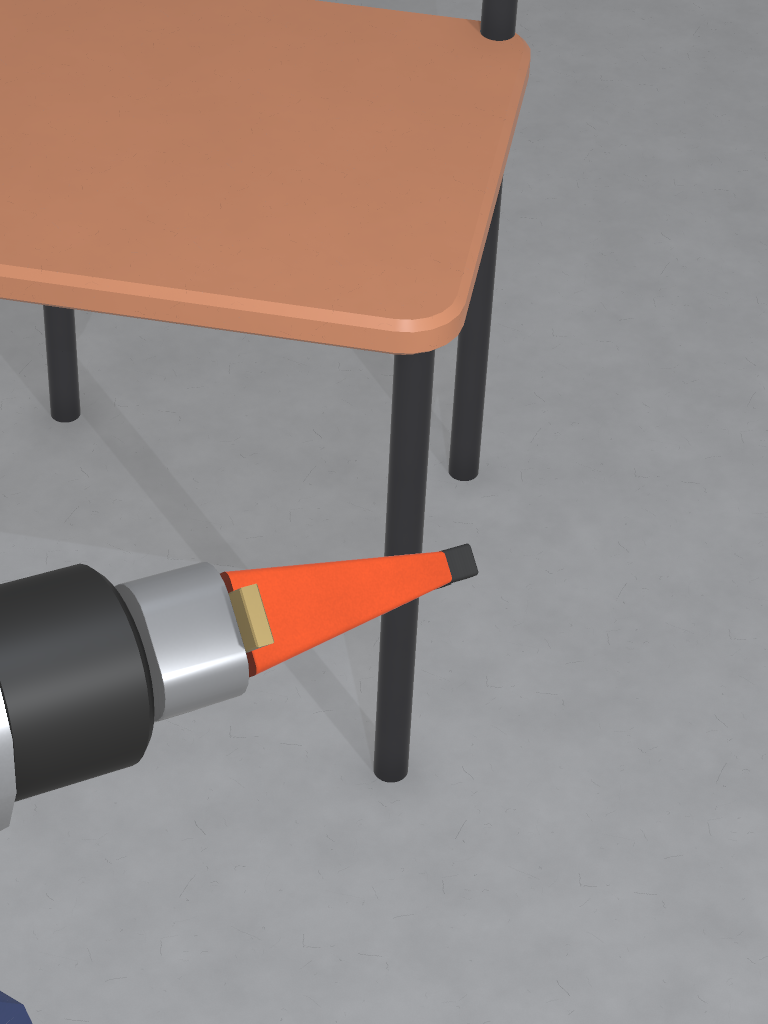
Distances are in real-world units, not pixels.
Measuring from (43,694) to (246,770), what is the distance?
1.244m

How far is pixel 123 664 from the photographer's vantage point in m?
0.682

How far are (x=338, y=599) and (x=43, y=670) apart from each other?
0.334ft

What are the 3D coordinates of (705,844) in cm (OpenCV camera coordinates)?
(25.3, 26.1, 186.3)

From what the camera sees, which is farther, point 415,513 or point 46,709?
point 415,513

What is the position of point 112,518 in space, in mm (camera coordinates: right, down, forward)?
(-243, 6, 2125)

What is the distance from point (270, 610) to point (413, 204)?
1.021m

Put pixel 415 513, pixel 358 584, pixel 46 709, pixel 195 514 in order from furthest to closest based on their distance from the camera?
1. pixel 195 514
2. pixel 415 513
3. pixel 358 584
4. pixel 46 709

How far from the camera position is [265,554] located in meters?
2.097

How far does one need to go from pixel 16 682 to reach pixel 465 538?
146.7 centimetres

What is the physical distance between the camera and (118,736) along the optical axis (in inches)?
27.02

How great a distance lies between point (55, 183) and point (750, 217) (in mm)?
1034

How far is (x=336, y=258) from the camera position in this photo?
1.647 metres

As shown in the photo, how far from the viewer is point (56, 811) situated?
1864 mm

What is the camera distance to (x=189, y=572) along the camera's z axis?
2.286ft

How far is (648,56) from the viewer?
9.075ft

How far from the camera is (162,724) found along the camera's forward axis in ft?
6.358

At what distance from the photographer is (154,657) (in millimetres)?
683

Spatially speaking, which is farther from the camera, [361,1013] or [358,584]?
[361,1013]

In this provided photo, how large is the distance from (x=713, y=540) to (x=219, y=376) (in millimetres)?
505

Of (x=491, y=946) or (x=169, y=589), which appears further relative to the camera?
(x=491, y=946)

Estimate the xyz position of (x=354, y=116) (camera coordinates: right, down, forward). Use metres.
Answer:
(-0.022, -0.298, 1.786)

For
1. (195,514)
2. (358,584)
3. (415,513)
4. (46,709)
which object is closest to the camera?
(46,709)
